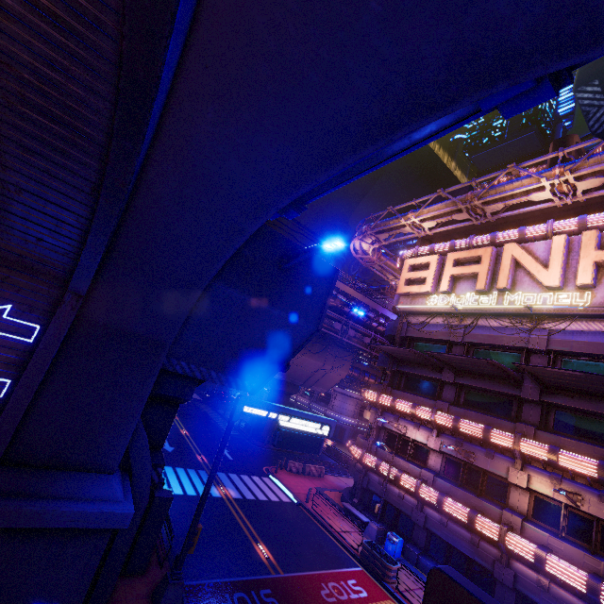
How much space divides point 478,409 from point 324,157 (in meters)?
21.4

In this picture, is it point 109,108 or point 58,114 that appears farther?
point 58,114

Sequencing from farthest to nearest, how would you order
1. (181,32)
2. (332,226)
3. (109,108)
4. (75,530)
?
(332,226), (75,530), (109,108), (181,32)

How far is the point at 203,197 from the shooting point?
640cm

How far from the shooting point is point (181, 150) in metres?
5.43

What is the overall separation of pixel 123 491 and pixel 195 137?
9.61m

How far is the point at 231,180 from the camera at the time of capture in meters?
5.86

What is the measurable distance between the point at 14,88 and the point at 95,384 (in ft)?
22.5

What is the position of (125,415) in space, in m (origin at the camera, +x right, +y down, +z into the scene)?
(-5.07, 3.28, 8.70)

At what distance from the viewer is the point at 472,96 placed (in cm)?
298

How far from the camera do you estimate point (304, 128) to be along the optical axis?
4258mm

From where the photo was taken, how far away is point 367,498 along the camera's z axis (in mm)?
23469

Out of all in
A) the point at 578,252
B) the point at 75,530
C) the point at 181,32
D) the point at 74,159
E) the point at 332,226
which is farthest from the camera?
the point at 332,226

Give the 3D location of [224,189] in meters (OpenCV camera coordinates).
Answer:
(-1.57, -2.28, 6.11)

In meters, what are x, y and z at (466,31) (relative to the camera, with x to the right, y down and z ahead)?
(1.35, -2.22, 2.48)

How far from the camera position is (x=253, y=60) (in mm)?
3525

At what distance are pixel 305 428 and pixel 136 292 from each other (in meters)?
9.23

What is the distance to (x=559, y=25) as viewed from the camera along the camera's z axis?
214 centimetres

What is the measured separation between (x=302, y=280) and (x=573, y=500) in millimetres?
16046

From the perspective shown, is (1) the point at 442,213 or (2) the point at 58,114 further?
(1) the point at 442,213

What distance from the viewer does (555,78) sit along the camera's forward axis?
126 inches

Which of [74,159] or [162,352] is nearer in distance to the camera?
[74,159]

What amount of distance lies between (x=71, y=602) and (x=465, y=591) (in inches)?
390
